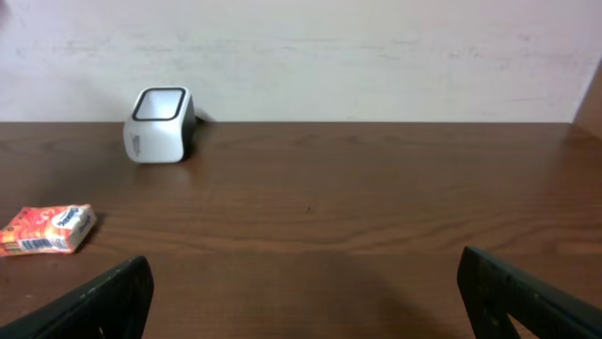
[INFO] tool tip to the orange Kleenex tissue pack along axis (m): 0.18
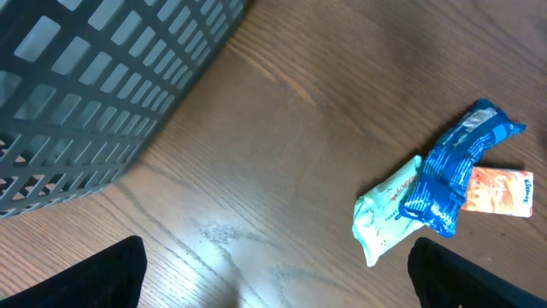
[INFO] tool tip to the pale green packet along axis (m): 0.18
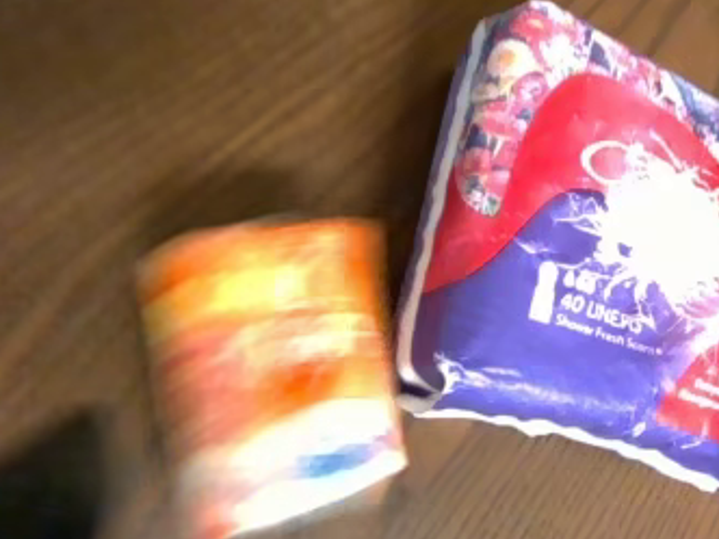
[INFO] tool tip to the packet near 594,299 along axis (m): 0.10
